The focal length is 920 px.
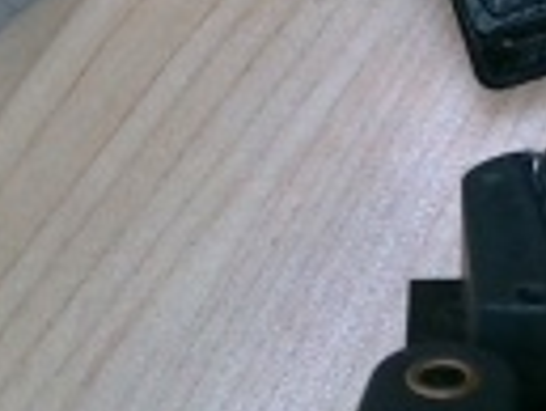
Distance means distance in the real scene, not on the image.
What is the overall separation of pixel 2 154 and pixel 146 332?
0.117 ft

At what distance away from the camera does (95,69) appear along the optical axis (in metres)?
0.146

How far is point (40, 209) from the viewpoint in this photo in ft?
0.470

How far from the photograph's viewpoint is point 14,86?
0.488 ft

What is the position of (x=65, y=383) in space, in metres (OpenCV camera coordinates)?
(-0.028, 0.025, 0.136)

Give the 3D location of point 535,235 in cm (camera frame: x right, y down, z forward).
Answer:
(2.5, 0.3, 8.5)

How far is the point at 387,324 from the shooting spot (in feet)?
0.417

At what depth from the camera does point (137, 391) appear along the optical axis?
134mm

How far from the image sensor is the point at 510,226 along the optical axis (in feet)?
0.287

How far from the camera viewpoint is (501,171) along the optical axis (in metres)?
0.097

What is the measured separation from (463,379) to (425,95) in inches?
2.66

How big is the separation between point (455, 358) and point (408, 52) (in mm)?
70

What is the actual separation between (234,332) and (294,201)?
2.0cm

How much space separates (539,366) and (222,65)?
80 millimetres

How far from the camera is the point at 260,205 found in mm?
135

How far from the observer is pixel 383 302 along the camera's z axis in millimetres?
128

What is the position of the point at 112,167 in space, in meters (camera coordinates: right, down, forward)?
(-0.023, -0.006, 0.142)
